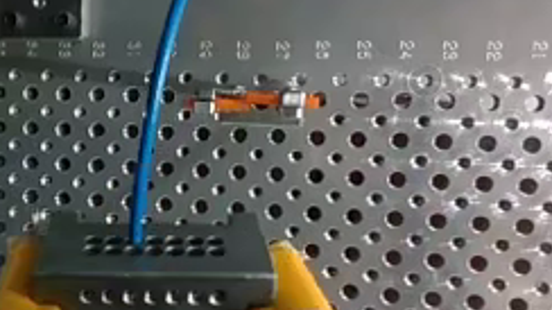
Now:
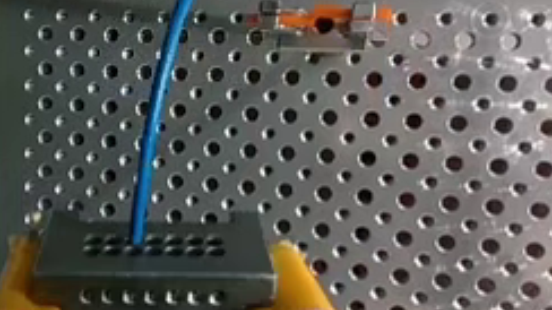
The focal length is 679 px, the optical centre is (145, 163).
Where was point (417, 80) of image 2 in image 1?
[357, 138]
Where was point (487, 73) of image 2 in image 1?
[424, 132]
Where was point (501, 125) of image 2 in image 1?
[438, 181]
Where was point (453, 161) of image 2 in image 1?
[394, 216]
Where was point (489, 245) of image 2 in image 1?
[432, 298]
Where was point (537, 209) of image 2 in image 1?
[476, 262]
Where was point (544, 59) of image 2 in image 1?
[477, 119]
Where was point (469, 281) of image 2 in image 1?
out of view
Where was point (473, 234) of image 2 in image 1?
[416, 287]
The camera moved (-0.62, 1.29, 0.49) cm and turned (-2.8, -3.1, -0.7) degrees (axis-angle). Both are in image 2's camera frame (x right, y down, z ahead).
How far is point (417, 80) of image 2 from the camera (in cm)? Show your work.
Match in image 1: (357, 138)
Lens distortion: small
Without the rotation = (357, 138) rotated by (2.8, 3.1, 0.7) degrees = (399, 107)
Shift in y = 107 - 80 = 27 px
Pixels from centre = 107 - 163 = -56 px
Depth = (focal length · move down - pixels from centre · move ahead) / shift = (679 · 1.29 - (-56) · 0.49) / 27 = (875.91 - (-27.44)) / 27 = 903.35 / 27 = 33.5 cm
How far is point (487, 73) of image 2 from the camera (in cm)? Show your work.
Match in image 1: (424, 132)
Lens distortion: small
Without the rotation = (424, 132) rotated by (2.8, 3.1, 0.7) degrees = (470, 101)
Shift in y = 101 - 73 = 28 px
Pixels from centre = 101 - 163 = -62 px
Depth = (focal length · move down - pixels from centre · move ahead) / shift = (679 · 1.29 - (-62) · 0.49) / 28 = (875.91 - (-30.38)) / 28 = 906.29 / 28 = 32.4 cm
